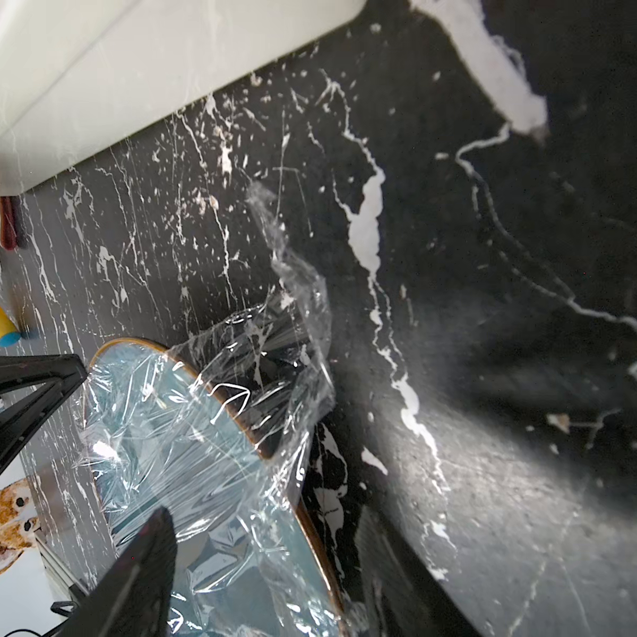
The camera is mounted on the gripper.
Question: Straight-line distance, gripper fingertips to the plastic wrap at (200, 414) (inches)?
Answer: My estimate: 3.7 inches.

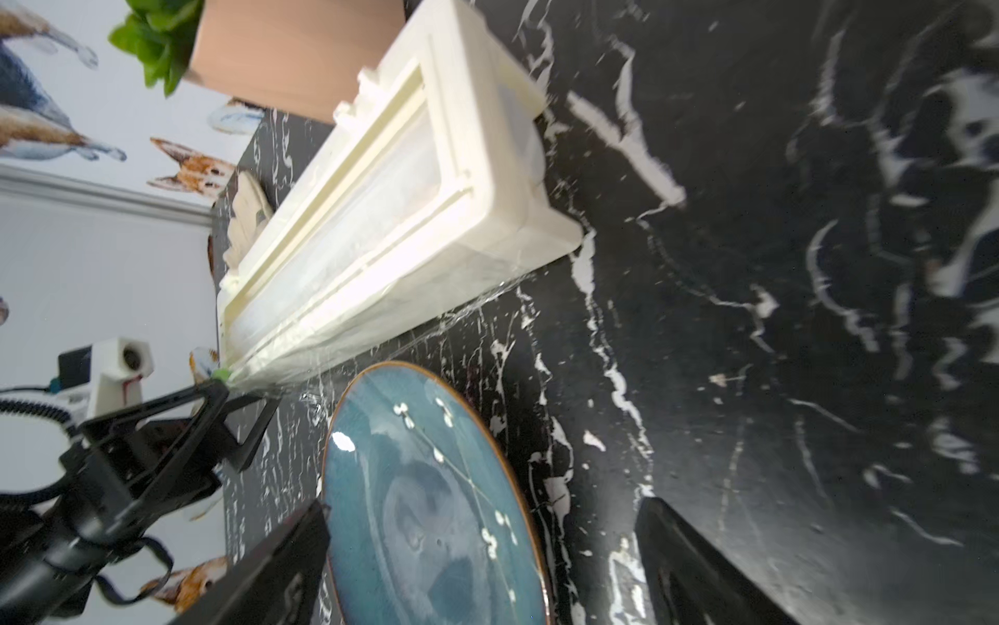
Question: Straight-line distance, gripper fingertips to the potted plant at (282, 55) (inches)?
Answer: My estimate: 10.6 inches.

